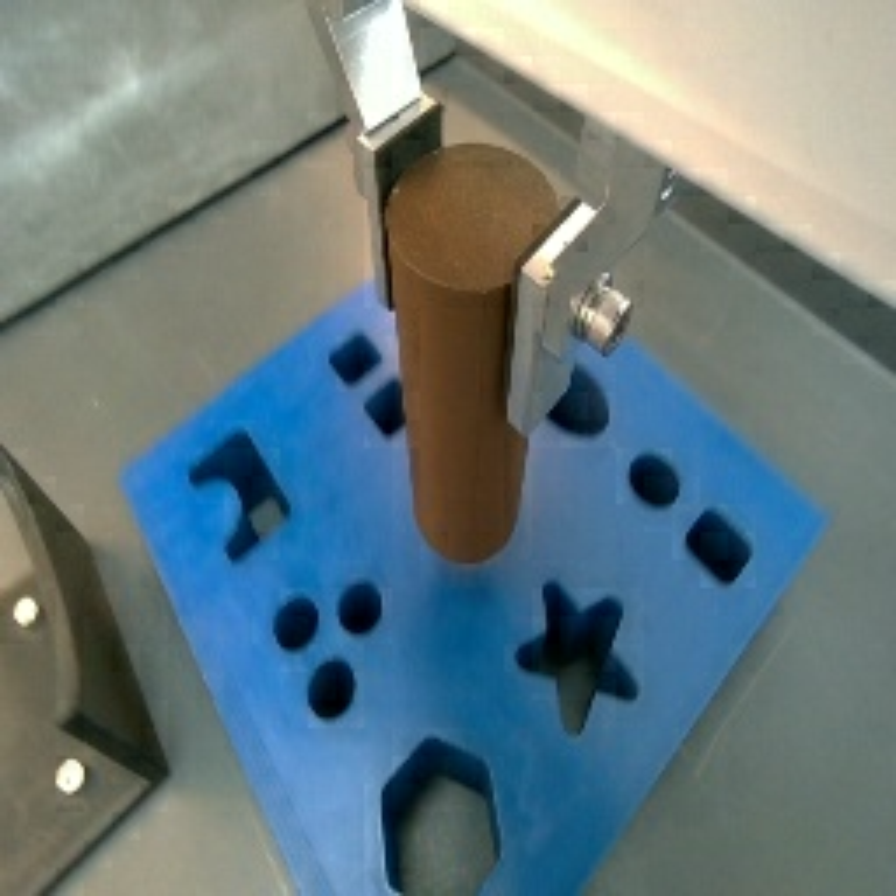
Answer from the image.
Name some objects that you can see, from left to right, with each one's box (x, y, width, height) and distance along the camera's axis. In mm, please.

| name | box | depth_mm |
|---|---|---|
| black plastic part | [0, 448, 168, 448] | 199 |
| blue shape sorter board | [122, 287, 700, 609] | 214 |

